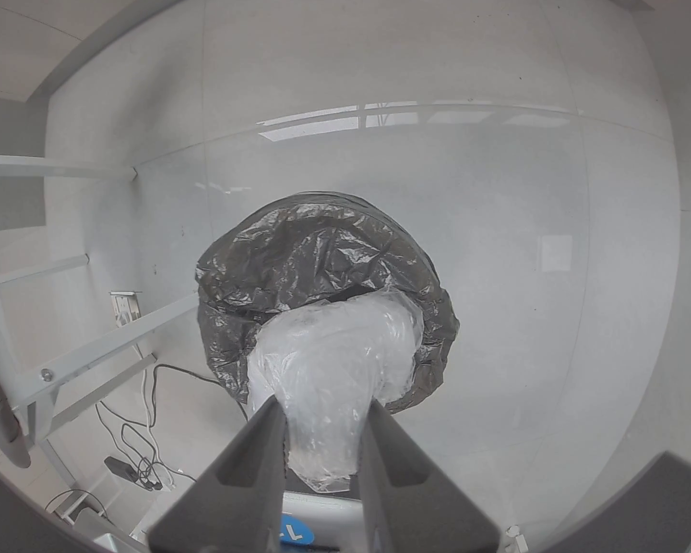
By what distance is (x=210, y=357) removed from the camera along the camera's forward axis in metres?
0.23

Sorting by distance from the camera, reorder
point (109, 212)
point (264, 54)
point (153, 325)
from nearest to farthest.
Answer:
point (153, 325), point (264, 54), point (109, 212)

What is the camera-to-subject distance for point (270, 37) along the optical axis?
36.3cm

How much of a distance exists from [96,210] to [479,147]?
3.103 ft

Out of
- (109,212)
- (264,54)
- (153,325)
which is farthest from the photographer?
(109,212)

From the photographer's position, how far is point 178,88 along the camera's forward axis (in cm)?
39.3

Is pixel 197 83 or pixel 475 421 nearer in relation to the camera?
pixel 197 83

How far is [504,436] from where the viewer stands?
0.53 m

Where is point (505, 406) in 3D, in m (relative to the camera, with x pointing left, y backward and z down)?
(-0.389, -0.511, 0.313)

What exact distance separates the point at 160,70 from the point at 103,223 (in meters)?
0.44

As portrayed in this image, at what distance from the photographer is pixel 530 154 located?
39.0 cm

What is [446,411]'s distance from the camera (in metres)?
0.52

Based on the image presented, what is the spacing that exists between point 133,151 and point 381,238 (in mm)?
652

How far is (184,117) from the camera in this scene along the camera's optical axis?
410mm

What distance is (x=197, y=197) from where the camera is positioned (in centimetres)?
44.9

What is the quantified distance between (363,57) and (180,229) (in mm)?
519

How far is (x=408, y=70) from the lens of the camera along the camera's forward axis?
371mm

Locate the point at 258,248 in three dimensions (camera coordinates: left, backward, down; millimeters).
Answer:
(74, -203, -24)

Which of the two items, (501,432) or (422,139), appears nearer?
(422,139)

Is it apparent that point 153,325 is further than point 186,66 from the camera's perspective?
No

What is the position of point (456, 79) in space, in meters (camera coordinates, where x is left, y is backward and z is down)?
(-0.219, -0.368, -0.361)

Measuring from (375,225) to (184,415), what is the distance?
2.543 feet

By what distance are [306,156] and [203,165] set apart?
0.737 ft
